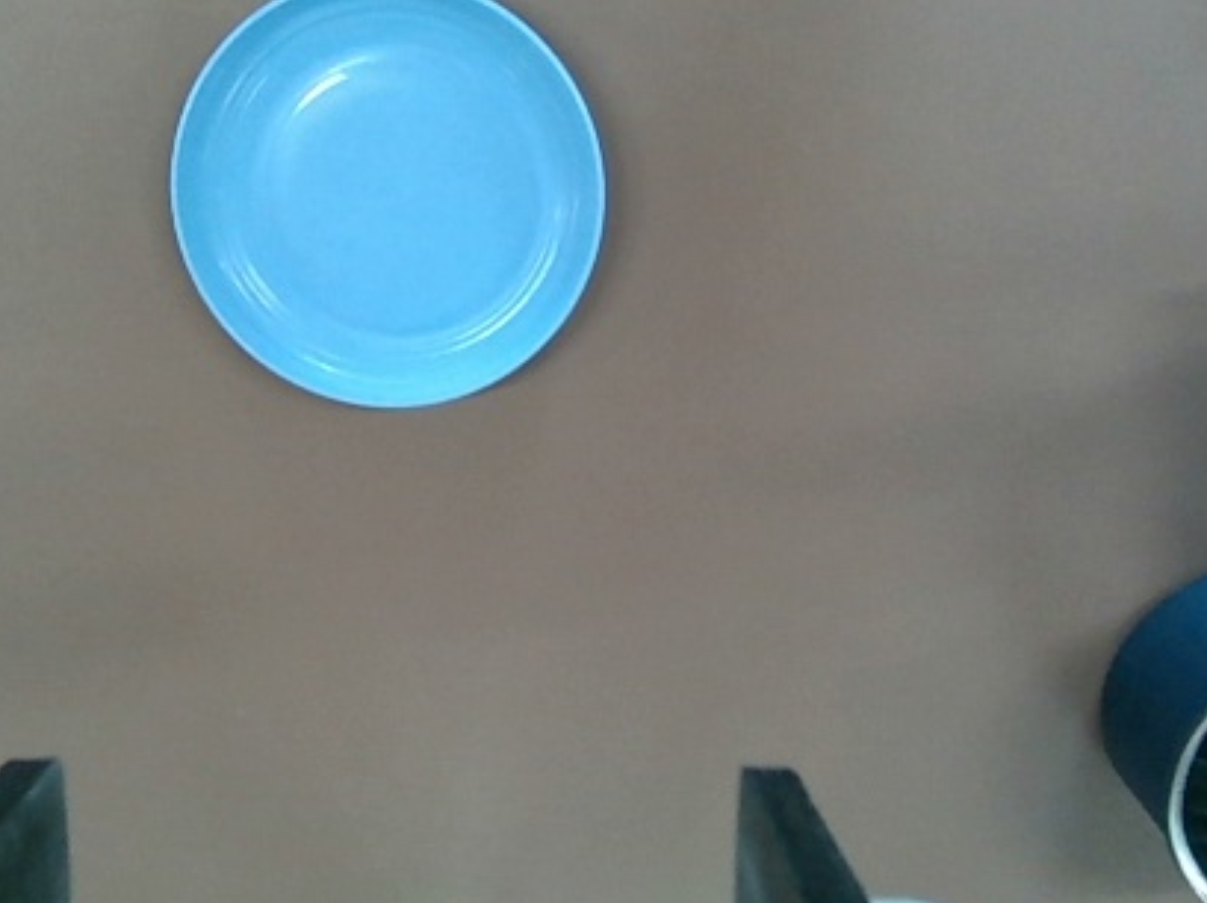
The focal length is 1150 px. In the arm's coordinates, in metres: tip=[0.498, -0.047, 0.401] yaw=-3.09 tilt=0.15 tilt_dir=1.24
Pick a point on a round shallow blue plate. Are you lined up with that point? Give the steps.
Round shallow blue plate: pixel (385, 154)
Going straight down, the gripper lands at: (503, 293)
Error right in the picture: about -0.055 m
Error up in the picture: about 0.066 m
Picture right, in the arm's axes = (cos(yaw), sin(yaw)) = (cos(-3.09), sin(-3.09)) = (-0.999, -0.052)
Picture up, in the arm's axes = (-sin(yaw), cos(yaw)) = (0.052, -0.999)
Move = error right * picture right + error up * picture up = -0.055 * (-0.999, -0.052) + 0.066 * (0.052, -0.999) = (0.058, -0.063) m
Goal = tip + move = (0.498, -0.047) + (0.058, -0.063) = (0.556, -0.110) m
Distance to move = sqrt(0.058^2 + (-0.063)^2) = 0.086 m
Lined up (within 0.02 m)? 0.086 >= 0.02, so no
